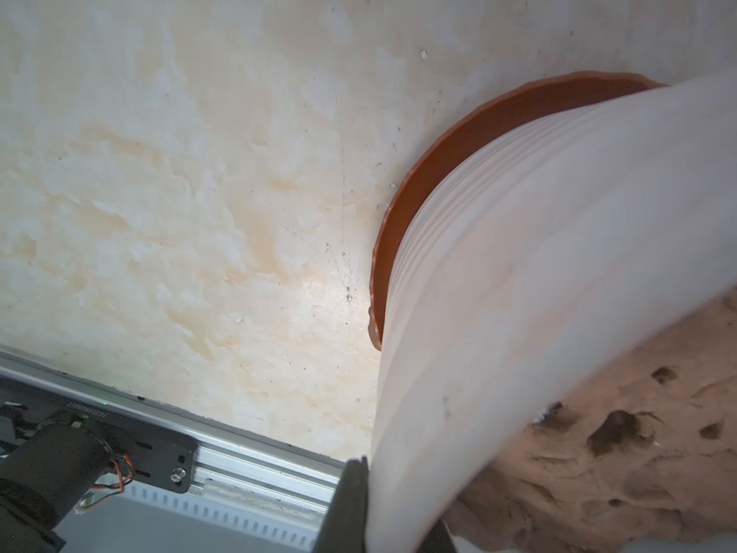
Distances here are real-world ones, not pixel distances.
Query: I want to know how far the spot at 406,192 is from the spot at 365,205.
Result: about 2.8 cm
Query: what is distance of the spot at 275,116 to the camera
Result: about 18.1 cm
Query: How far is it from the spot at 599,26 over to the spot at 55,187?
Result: about 33.0 cm
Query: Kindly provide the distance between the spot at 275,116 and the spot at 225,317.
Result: about 14.2 cm
